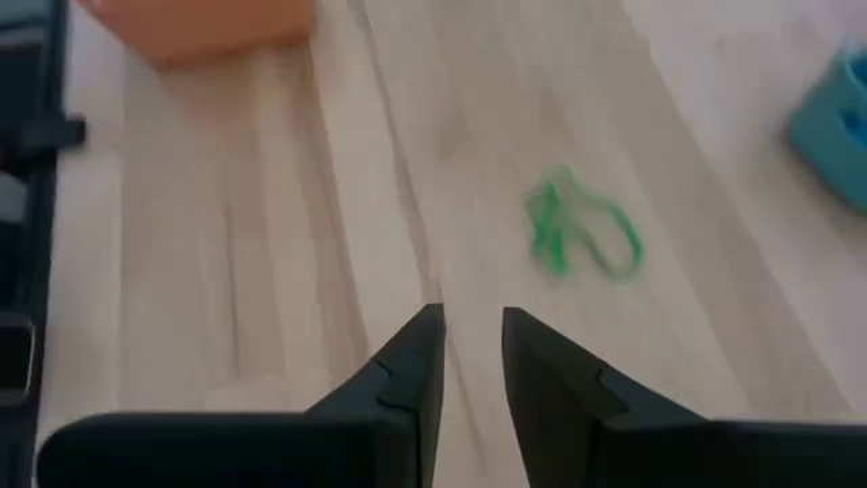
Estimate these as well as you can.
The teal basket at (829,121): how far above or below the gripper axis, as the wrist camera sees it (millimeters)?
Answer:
Measured in the wrist cam image, the teal basket at (829,121)'s vertical distance from the end effector's aim line is 36 millimetres up.
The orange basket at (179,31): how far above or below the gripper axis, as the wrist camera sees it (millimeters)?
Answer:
Measured in the wrist cam image, the orange basket at (179,31)'s vertical distance from the end effector's aim line is 89 millimetres up.
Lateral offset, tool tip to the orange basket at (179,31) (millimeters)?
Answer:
Centering the tool tip on the orange basket at (179,31) calls for a sideways translation of 184 millimetres to the left.
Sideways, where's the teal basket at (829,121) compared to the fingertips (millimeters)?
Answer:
The lateral shift required before the jaws line up with the teal basket at (829,121) is 211 millimetres to the right.
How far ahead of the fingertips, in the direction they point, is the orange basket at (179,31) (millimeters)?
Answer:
Only counting the approach direction, the orange basket at (179,31) is forward of the fingertip plane by 231 millimetres.
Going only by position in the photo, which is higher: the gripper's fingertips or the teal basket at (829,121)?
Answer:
The teal basket at (829,121) is higher in the photo.
